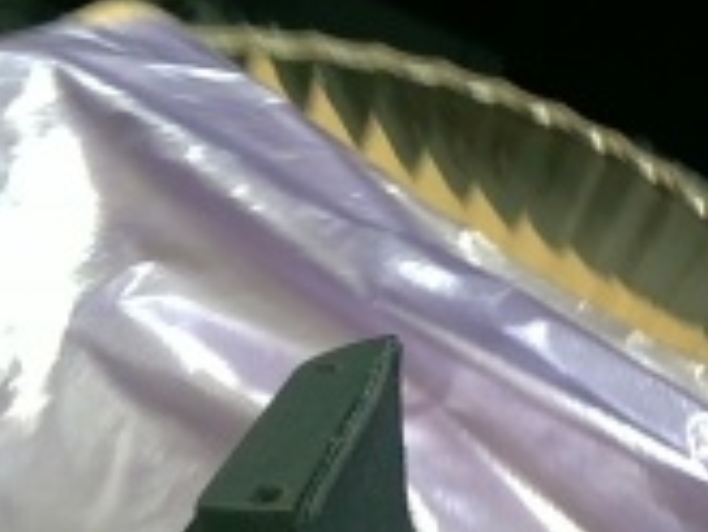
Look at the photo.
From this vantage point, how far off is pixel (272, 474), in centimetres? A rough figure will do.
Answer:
Approximately 8 centimetres.
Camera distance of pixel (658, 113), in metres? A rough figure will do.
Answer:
Approximately 1.20 metres.
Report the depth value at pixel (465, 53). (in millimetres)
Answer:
Approximately 1432 millimetres.
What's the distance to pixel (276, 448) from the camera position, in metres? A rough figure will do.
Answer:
Approximately 0.08 metres.
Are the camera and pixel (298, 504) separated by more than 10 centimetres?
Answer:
No.
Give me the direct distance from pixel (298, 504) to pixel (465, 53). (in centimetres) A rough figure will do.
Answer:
Approximately 141 centimetres.
